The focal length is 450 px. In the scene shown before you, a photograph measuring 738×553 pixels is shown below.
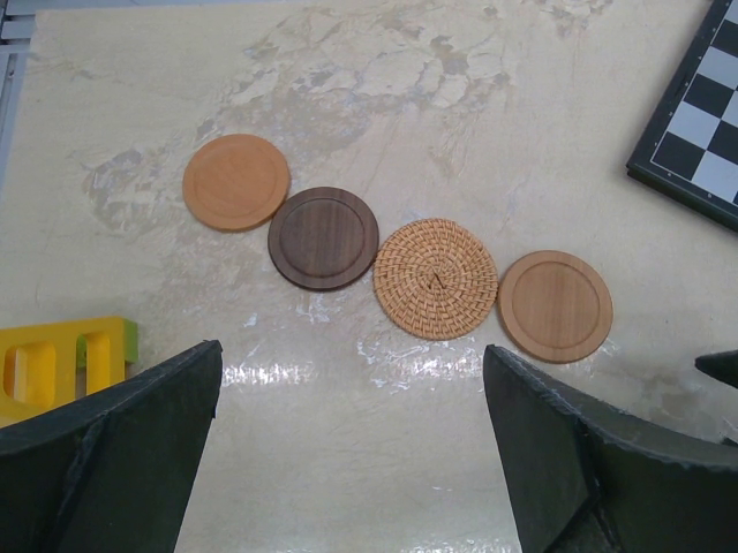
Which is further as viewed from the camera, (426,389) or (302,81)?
(302,81)

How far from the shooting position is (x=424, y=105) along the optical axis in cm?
40.8

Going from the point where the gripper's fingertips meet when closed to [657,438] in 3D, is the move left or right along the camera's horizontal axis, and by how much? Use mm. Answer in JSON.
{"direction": "right", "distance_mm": 55}

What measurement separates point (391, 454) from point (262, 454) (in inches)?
3.67

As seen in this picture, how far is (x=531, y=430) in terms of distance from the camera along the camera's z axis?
105 mm

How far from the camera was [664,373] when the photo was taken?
1.121ft

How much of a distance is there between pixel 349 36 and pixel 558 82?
7.97 inches

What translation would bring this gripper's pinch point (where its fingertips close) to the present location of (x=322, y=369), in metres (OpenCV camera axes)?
(-0.033, 0.043, 0.192)

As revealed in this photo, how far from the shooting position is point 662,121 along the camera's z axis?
0.381 meters

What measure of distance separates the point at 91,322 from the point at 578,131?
1.361ft

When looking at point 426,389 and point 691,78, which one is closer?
point 426,389

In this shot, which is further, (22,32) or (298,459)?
(22,32)

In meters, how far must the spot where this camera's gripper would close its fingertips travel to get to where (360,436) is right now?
0.200

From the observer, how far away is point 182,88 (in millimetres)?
411

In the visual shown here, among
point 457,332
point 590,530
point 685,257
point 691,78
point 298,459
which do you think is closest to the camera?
point 590,530

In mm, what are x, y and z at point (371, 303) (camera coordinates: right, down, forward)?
(-4, 18, 355)

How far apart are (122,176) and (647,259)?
1.472 feet

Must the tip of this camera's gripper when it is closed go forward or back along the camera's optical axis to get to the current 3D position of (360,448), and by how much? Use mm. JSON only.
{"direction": "forward", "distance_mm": 176}

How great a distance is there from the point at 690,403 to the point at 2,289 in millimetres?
543

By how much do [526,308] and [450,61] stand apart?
24.4 cm

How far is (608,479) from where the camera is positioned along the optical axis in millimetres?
72

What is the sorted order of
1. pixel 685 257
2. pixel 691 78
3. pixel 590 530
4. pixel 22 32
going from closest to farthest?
pixel 590 530 → pixel 685 257 → pixel 691 78 → pixel 22 32

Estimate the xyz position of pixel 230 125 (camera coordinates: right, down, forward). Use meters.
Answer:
(-0.131, -0.139, 0.400)

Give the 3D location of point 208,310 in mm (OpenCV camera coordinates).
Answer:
(-132, 24, 352)

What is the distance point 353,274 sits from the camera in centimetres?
35.4

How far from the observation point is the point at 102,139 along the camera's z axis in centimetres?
39.5

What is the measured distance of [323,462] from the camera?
1.056ft
